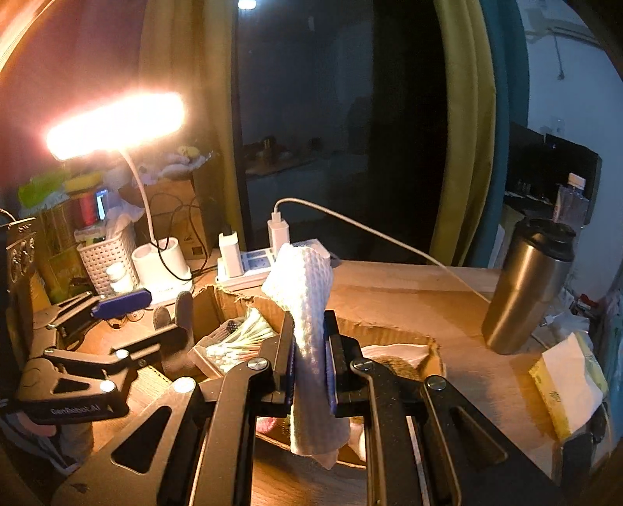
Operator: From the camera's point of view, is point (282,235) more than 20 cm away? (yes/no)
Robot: Yes.
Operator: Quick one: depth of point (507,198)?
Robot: About 77.9 cm.
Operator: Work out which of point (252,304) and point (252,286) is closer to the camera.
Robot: Point (252,304).
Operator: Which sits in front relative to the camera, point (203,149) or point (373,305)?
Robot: Point (373,305).
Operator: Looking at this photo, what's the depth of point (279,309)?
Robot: About 24.5 cm.
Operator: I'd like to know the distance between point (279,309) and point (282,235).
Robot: About 16.5 cm.
